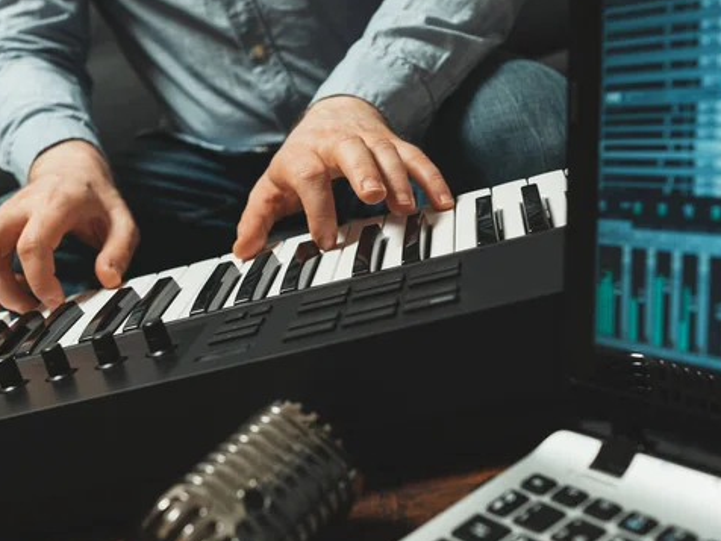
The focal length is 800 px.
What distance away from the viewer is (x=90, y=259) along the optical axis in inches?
33.9

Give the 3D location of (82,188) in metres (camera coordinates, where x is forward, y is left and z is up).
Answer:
(0.77, 0.27, 0.08)

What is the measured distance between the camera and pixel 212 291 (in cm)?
60

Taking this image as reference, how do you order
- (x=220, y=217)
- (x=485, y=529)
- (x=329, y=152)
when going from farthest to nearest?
(x=220, y=217) → (x=329, y=152) → (x=485, y=529)

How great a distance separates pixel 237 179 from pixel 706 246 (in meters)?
0.70

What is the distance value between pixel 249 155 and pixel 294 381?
586 mm

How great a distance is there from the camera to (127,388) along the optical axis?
0.44 metres

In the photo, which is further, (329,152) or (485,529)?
(329,152)

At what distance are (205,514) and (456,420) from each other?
179 mm

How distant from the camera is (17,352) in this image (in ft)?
1.89

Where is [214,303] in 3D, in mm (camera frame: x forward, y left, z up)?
(572, 104, -24)

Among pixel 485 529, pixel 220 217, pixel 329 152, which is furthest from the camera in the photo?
pixel 220 217

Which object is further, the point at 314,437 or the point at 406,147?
the point at 406,147

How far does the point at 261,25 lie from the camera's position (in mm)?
966

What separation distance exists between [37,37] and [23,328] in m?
0.50

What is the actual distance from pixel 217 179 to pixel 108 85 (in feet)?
2.09

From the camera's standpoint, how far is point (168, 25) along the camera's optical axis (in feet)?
3.31

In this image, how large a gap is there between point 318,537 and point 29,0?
0.89m

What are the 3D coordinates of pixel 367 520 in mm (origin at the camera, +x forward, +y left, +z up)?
(438, -4, -136)

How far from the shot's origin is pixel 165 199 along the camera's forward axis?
95 cm

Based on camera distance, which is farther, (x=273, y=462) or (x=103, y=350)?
(x=103, y=350)

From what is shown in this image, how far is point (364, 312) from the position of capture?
17.8 inches

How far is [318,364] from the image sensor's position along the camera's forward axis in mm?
431
